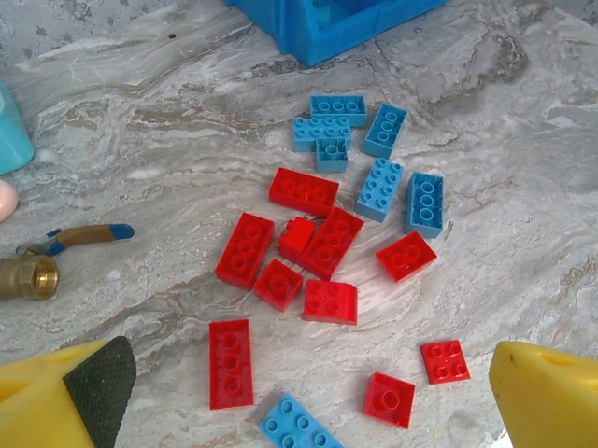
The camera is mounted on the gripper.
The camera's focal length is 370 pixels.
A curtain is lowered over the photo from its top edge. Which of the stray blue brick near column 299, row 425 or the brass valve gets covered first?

the brass valve

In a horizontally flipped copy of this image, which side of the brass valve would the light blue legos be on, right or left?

left

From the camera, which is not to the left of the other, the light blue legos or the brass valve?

the light blue legos

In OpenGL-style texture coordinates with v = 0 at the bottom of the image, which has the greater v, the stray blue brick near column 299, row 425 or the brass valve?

the brass valve

